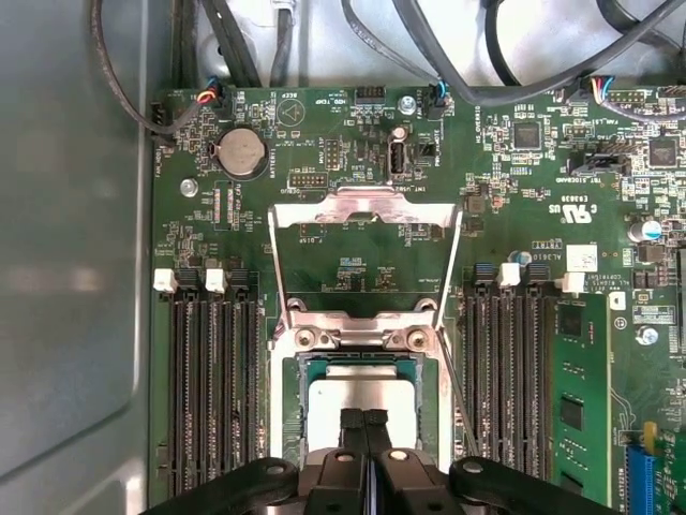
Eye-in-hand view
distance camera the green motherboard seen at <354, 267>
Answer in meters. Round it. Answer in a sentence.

It's about 0.18 m away.

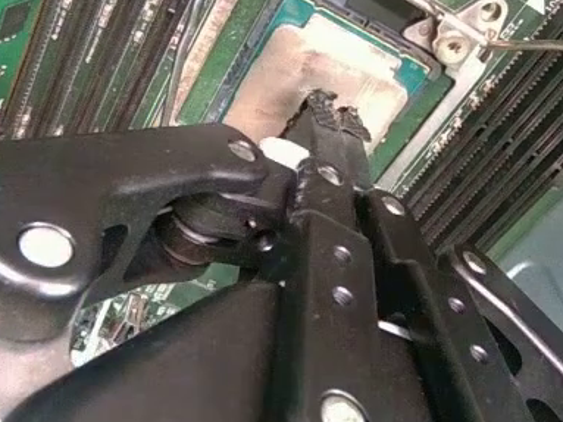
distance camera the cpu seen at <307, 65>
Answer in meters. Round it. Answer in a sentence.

It's about 0.16 m away.

